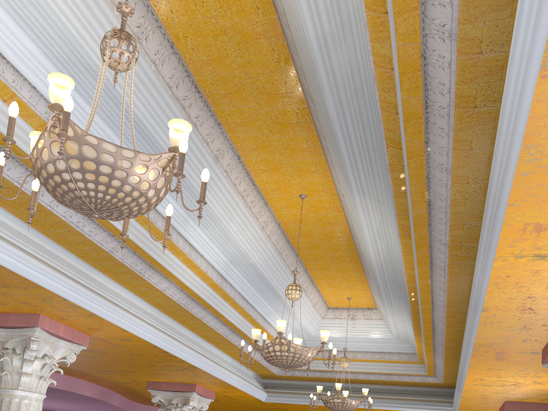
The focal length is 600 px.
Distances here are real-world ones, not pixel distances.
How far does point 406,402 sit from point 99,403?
23.0ft

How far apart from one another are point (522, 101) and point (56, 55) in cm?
329

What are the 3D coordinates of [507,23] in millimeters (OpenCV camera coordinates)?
(1060, -786, 3144)

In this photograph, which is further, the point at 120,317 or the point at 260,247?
the point at 260,247

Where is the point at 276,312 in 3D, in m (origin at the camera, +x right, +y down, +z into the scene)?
(0.05, 1.77, 10.24)

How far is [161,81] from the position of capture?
212 inches

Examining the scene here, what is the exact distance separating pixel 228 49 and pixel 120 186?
260 centimetres

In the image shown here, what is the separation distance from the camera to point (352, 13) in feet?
13.3

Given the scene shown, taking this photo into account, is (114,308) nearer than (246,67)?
No

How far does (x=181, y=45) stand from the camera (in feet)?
17.5

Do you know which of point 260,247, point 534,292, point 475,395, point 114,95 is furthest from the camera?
point 475,395

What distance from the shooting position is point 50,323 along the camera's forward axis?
22.9 feet

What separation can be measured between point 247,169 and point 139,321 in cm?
225

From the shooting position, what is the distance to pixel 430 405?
37.9ft

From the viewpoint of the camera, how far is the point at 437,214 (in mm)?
5042

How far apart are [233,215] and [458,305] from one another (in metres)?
2.79

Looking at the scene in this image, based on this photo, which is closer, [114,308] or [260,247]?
[114,308]

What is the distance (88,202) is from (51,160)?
246 millimetres

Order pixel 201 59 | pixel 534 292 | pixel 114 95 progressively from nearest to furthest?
pixel 534 292
pixel 114 95
pixel 201 59

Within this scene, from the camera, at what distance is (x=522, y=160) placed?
10.1 ft

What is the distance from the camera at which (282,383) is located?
42.6 feet

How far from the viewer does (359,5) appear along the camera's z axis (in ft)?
12.8

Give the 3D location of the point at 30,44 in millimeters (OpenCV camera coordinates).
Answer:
(-1667, -1054, 4581)
